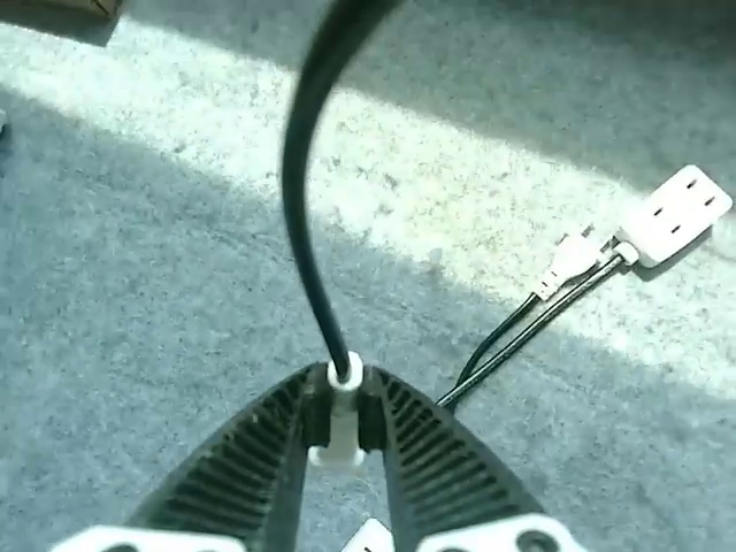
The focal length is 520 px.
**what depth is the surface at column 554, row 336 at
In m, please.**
Approximately 0.272 meters.

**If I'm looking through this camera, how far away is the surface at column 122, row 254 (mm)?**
The surface at column 122, row 254 sits about 306 millimeters away.

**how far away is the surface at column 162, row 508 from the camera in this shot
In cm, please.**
About 7.9 centimeters from the camera.

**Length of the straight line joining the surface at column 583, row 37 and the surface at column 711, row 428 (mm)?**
Looks like 224 millimeters.

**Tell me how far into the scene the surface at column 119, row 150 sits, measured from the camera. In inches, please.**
I'd say 12.6 inches.

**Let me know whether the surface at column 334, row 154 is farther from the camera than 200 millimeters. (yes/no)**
yes

